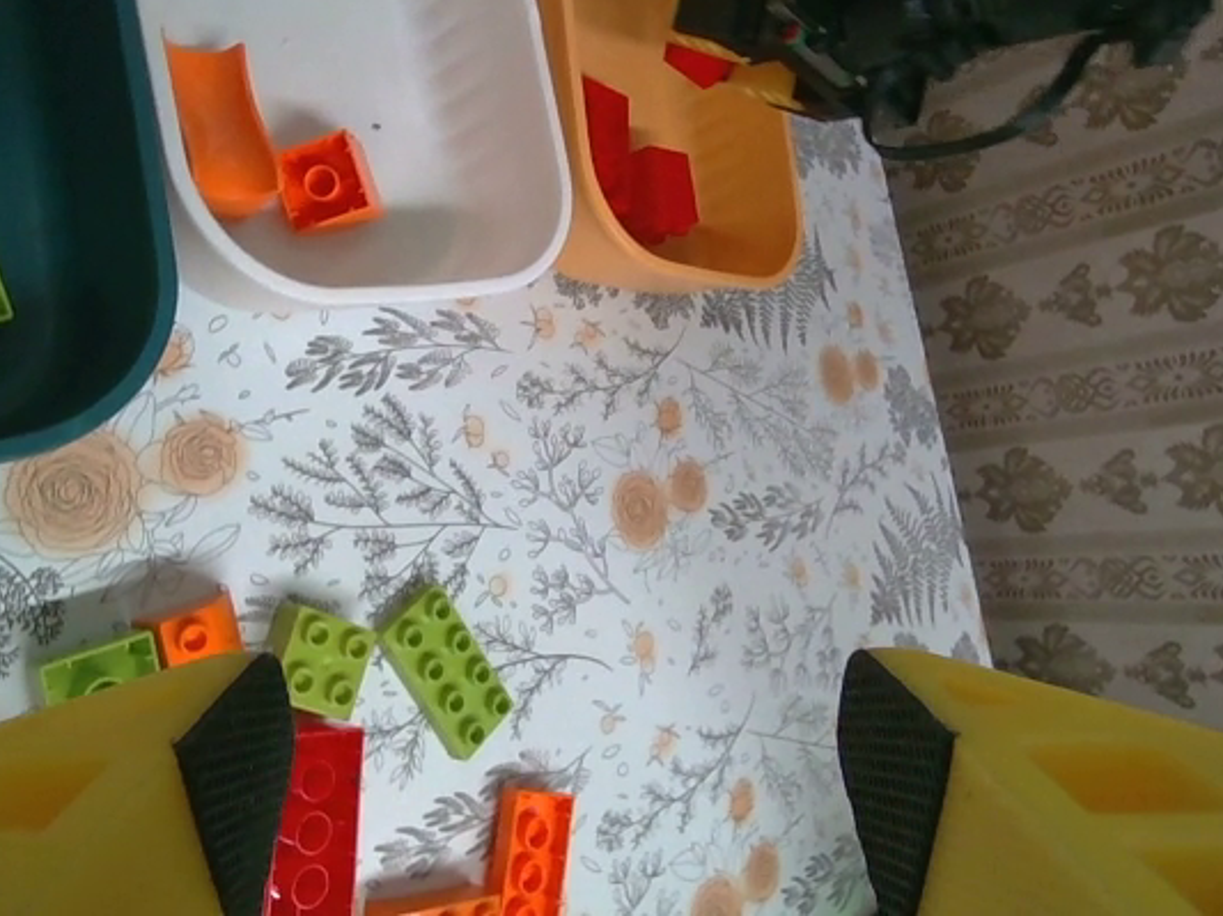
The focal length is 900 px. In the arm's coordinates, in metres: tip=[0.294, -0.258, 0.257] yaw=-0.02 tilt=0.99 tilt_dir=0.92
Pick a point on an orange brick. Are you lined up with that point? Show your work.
Orange brick: pixel (531, 848)
Where the gripper would land if it went straight down: (27, 656)
Offset right in the picture ≈ 0.188 m
Offset up in the picture ≈ -0.077 m
Picture right, in the arm's axes = (cos(yaw), sin(yaw)) = (cos(-0.02), sin(-0.02)) = (1.000, -0.020)
Picture up, in the arm's axes = (-sin(yaw), cos(yaw)) = (0.020, 1.000)
Move = offset right * picture right + offset up * picture up = 0.188 * (1.000, -0.020) + (-0.077) * (0.020, 1.000) = (0.186, -0.081) m
Target = tip + move = (0.294, -0.258) + (0.186, -0.081) = (0.480, -0.339) m
Length of the move = sqrt(0.186^2 + (-0.081)^2) = 0.203 m
Lined up (within 0.02 m)? 0.203 >= 0.02, so no
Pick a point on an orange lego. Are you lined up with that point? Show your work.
Orange lego: pixel (326, 187)
Where the gripper would land if it went straight down: (27, 656)
Offset right in the picture ≈ 0.074 m
Offset up in the picture ≈ 0.170 m
Picture right, in the arm's axes = (cos(yaw), sin(yaw)) = (cos(-0.02), sin(-0.02)) = (1.000, -0.020)
Picture up, in the arm's axes = (-sin(yaw), cos(yaw)) = (0.020, 1.000)
Move = offset right * picture right + offset up * picture up = 0.074 * (1.000, -0.020) + 0.170 * (0.020, 1.000) = (0.077, 0.169) m
Target = tip + move = (0.294, -0.258) + (0.077, 0.169) = (0.371, -0.089) m
Length of the move = sqrt(0.077^2 + 0.169^2) = 0.186 m
Lined up (within 0.02 m)? 0.186 >= 0.02, so no
